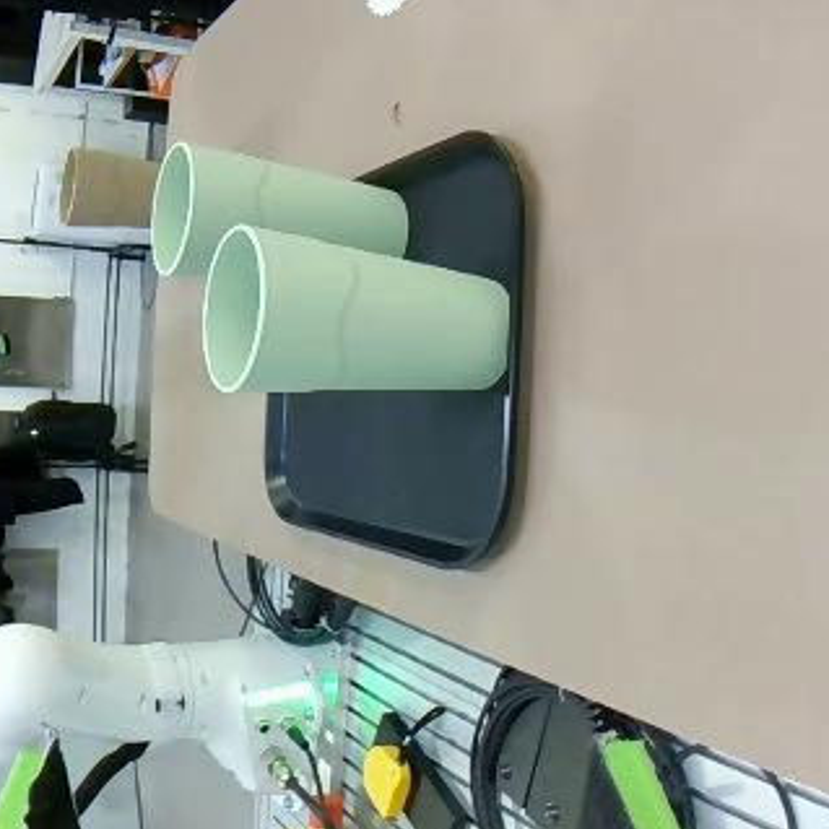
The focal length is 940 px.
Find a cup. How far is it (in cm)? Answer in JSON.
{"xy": [211, 191], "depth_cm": 54.4}
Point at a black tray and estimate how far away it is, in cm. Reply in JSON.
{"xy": [401, 474], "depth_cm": 63.1}
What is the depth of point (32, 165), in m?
4.049
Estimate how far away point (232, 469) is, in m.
0.927
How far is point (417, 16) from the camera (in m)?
0.608
